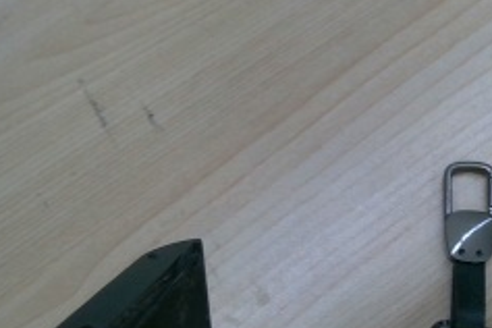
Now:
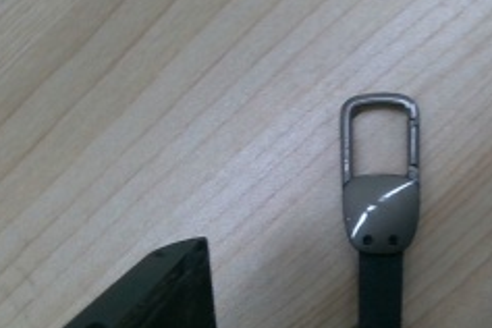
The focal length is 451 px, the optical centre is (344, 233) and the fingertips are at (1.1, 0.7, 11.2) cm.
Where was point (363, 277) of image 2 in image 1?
[456, 280]
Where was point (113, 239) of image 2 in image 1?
[280, 248]
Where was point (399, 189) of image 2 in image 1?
[483, 221]
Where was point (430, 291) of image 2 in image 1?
out of view
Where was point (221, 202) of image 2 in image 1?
[358, 226]
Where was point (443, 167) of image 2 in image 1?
out of view
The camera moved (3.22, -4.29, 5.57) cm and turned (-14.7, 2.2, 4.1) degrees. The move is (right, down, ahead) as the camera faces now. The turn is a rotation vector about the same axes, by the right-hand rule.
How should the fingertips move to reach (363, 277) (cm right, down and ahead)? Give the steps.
Same point in image 1: (456, 280)
Lens distortion: small
With the camera's turn undone = (456, 280) rotated by (14.7, -2.2, -4.1) degrees = (437, 156)
Shift in y = 156 - 277 = -121 px
Pixels from centre = 156 - 233 = -77 px
Depth = (focal length * move down - pixels from centre * move ahead) / shift = (451 * (-4.29) - (-77) * 5.57) / (-121) = (-1934.79 - (-428.89)) / (-121) = -1505.9 / (-121) = 12.4 cm
Right of the camera = (x - centre x) * depth / focal length = (363 - 344) * 12.4 / 451 = 0.5 cm
Down from the camera = (y - centre y) * depth / focal length = (277 - 233) * 12.4 / 451 = 1.2 cm
From the fingertips = (right, down, depth) - fingertips = (0.5, 1.2, 12.4) - (1.1, 0.7, 11.2) = (-0.6, 0.5, 1.2) cm
Between the fingers? maybe
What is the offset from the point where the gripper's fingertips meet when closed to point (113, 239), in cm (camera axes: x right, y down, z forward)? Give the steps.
Same point in image 1: (280, 248)
Lens distortion: small
With the camera's turn undone = (280, 248) rotated by (14.7, -2.2, -4.1) degrees = (257, 136)
Shift in x = 257 - 113 = 144 px
Pixels from centre = 257 - 344 = -87 px
Depth = (focal length * move right - pixels from centre * move ahead) / shift = (451 * 3.22 - (-87) * 5.57) / 144 = (1452.22 - (-484.59)) / 144 = 1936.81 / 144 = 13.5 cm
Right of the camera = (x - centre x) * depth / focal length = (113 - 344) * 13.5 / 451 = -6.9 cm
Down from the camera = (y - centre y) * depth / focal length = (239 - 233) * 13.5 / 451 = 0.2 cm
From the fingertips = (right, down, depth) - fingertips = (-6.9, 0.2, 13.5) - (1.1, 0.7, 11.2) = (-8.0, -0.5, 2.3) cm
Between the fingers? no
